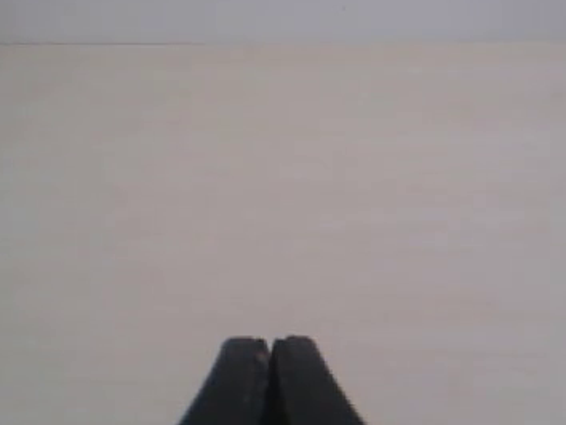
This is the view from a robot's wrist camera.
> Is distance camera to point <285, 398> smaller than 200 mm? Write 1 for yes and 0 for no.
1
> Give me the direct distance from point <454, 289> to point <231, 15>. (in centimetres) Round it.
approximately 34 cm
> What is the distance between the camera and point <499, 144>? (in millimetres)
approximately 539 mm
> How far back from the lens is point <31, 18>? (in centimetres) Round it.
approximately 64 cm
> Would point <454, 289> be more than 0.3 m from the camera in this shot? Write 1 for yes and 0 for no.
1
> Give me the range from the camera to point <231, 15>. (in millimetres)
approximately 653 mm
